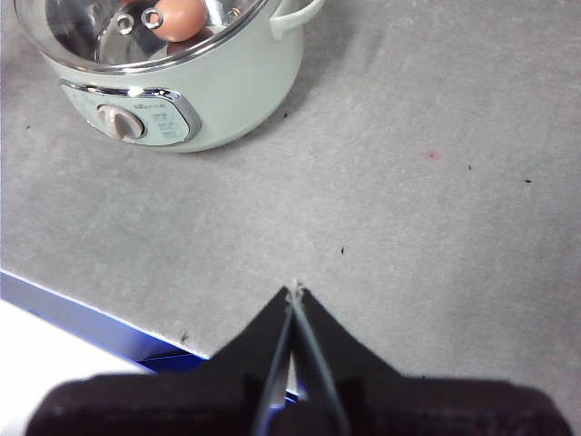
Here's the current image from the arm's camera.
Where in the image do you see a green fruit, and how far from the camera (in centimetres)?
This image doesn't seem to have a green fruit in it.

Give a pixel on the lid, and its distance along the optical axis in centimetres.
(137, 31), 42 cm

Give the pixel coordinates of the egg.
(180, 16)

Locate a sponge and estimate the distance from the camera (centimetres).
I don't see the sponge anywhere in the frame.

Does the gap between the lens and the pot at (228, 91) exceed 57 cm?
No.

